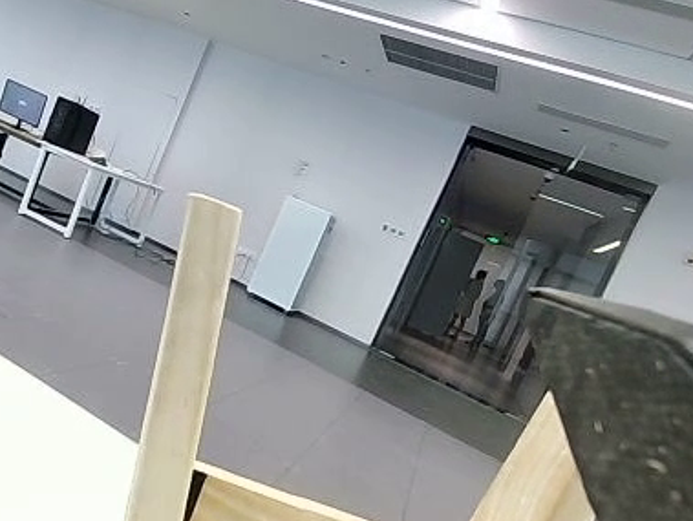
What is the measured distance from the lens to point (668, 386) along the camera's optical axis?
6.8cm

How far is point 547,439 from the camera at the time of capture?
0.214 metres

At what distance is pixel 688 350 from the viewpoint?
6.7cm

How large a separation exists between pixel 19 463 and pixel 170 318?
0.292 metres

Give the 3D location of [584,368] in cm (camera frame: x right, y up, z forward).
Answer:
(3.2, -1.5, 8.3)

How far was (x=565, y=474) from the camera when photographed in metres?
0.199

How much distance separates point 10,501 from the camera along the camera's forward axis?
1.049ft

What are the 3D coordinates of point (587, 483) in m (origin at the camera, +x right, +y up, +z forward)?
(0.032, -0.031, 0.082)

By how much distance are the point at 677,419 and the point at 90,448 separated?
448 millimetres

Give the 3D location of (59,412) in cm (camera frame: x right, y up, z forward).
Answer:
(-25.0, -13.3, 45.2)

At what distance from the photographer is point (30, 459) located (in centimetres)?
36.8

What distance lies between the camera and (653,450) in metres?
0.070

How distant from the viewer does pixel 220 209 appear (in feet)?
0.538

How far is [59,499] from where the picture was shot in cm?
34.4
